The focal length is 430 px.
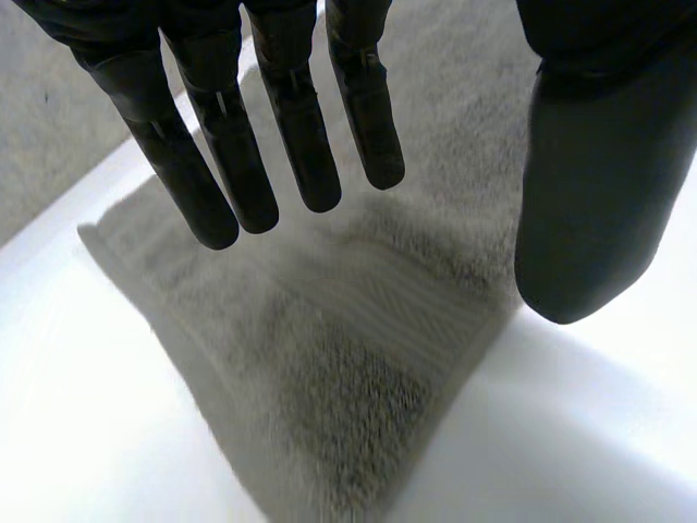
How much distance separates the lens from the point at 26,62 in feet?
1.784

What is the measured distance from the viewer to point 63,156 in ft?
1.964

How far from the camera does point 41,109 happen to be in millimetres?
568

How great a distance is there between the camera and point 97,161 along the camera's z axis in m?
0.623

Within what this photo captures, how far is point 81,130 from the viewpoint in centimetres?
60.1

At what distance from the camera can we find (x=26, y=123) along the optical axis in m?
0.563

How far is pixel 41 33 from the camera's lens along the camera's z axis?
1.784ft

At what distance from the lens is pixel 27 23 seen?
53.3cm
